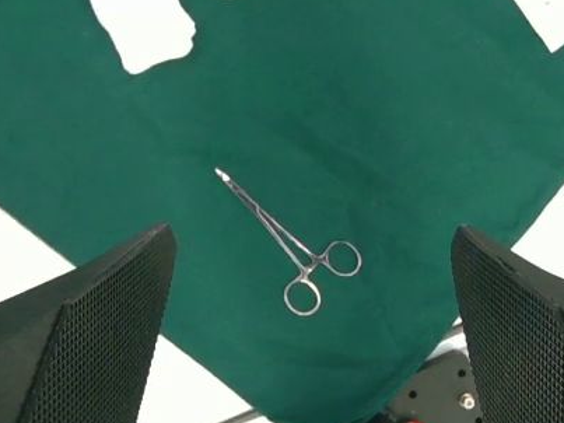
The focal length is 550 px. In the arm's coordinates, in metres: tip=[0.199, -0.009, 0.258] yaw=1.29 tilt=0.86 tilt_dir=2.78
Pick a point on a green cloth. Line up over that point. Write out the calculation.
Green cloth: at (372, 90)
Where the gripper would land: (284, 194)
Error right in the picture: about 0.065 m
Error up in the picture: about 0.076 m
Picture right, in the arm's axes = (cos(yaw), sin(yaw)) = (cos(1.29), sin(1.29)) = (0.277, 0.961)
Picture up, in the arm's axes = (-sin(yaw), cos(yaw)) = (-0.961, 0.277)
Move = error right * picture right + error up * picture up = 0.065 * (0.277, 0.961) + 0.076 * (-0.961, 0.277) = (-0.055, 0.084) m
New position = tip + move = (0.199, -0.009) + (-0.055, 0.084) = (0.144, 0.075) m
Length of the move = sqrt((-0.055)^2 + 0.084^2) = 0.100 m
Lined up to begin with (within 0.02 m)? 0.100 >= 0.02, so no
